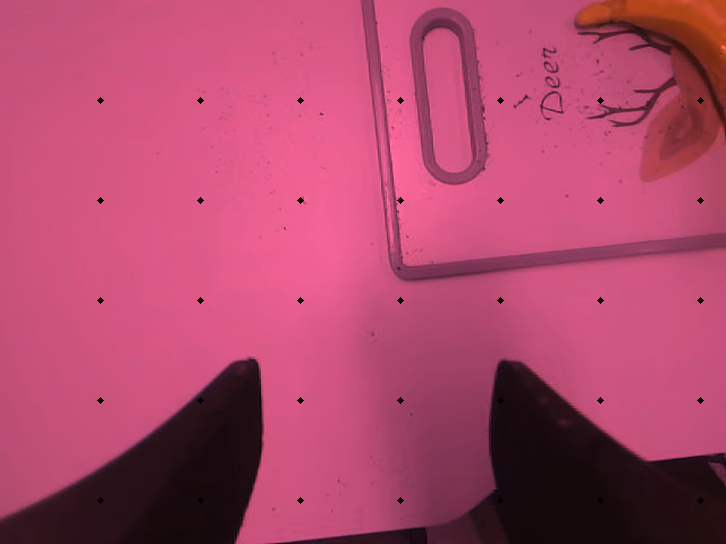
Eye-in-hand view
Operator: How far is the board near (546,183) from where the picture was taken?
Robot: 13.8 inches
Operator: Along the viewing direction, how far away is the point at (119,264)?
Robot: 14.2 inches
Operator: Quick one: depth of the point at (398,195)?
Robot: 13.9 inches
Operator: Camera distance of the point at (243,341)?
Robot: 14.1 inches
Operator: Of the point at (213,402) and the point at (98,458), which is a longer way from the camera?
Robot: the point at (98,458)
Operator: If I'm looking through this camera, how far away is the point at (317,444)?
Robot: 14.0 inches
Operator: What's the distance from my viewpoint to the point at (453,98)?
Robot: 14.0 inches
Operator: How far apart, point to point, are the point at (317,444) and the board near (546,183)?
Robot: 8.7 inches
